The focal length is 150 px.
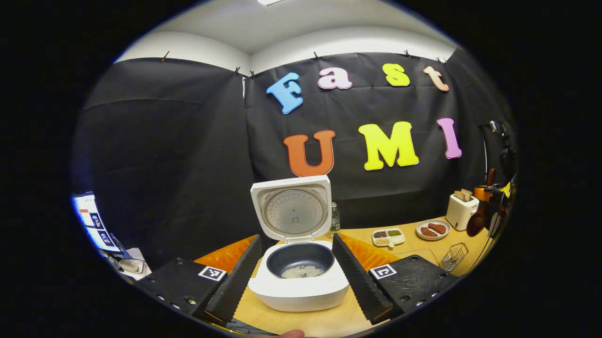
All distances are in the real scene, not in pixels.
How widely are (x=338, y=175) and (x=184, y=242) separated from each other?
0.953 meters

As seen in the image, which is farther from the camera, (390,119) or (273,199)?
(390,119)

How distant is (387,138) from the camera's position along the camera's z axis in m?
0.689

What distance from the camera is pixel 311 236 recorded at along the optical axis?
1.437 ft

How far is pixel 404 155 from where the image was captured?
65.9 centimetres

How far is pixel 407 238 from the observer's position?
448 millimetres

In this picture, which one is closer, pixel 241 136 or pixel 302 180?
pixel 302 180

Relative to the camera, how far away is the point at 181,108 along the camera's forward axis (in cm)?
55.2

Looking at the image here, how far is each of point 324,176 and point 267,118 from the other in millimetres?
705

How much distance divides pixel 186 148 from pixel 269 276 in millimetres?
748

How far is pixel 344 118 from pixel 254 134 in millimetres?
567

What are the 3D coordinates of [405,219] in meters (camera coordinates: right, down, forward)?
(0.608, 0.317, 0.669)

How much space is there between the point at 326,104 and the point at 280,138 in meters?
0.367

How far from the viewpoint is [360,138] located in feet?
2.445

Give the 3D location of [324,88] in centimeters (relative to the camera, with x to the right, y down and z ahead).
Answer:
(15.2, -57.9, 77.9)

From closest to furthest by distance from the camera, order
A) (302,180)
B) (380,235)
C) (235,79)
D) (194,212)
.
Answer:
(302,180)
(380,235)
(194,212)
(235,79)

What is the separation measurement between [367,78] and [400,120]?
365 millimetres

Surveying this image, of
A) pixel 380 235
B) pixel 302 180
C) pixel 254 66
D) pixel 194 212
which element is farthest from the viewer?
pixel 254 66

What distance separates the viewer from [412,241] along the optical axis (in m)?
0.412

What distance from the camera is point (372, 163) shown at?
0.727 m

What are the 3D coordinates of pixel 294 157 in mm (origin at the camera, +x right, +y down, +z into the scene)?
(-31, -88, 870)

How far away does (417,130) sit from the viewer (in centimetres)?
61.6
